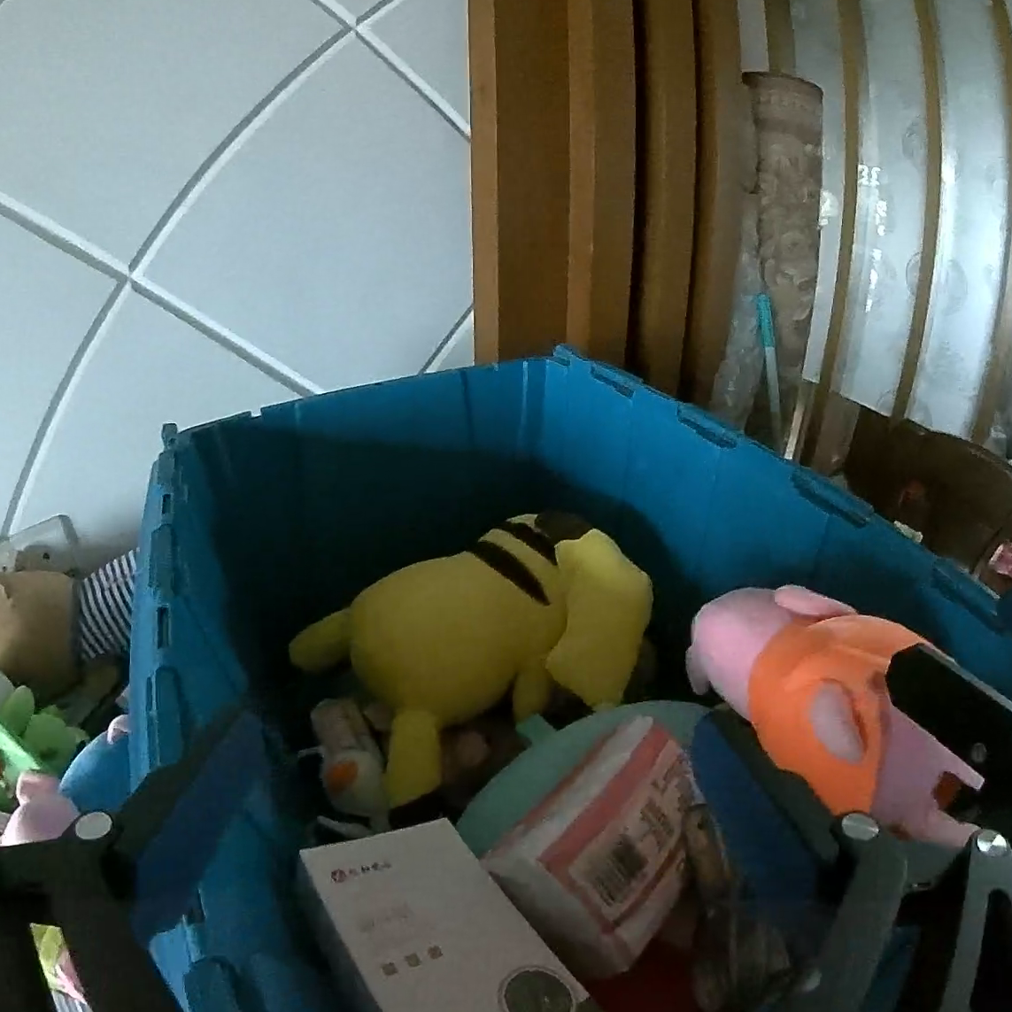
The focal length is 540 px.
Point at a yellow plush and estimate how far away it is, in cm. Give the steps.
Position in the image: (534, 607)
Opposite edges: (378, 699), (641, 572)
Apparent size = √((641 − 378)² + (699 − 572)²) = 292 px
Real size ≈ 21.5 cm
Depth = focal length × real size / apparent size = 540 × 21.5 / 292 = 39.8 cm
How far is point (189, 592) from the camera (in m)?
0.257
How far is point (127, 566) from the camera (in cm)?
54.6
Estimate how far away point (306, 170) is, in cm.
50.9
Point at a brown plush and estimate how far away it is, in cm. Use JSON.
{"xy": [12, 628], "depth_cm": 43.1}
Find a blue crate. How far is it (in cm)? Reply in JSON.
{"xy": [274, 515], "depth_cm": 48.6}
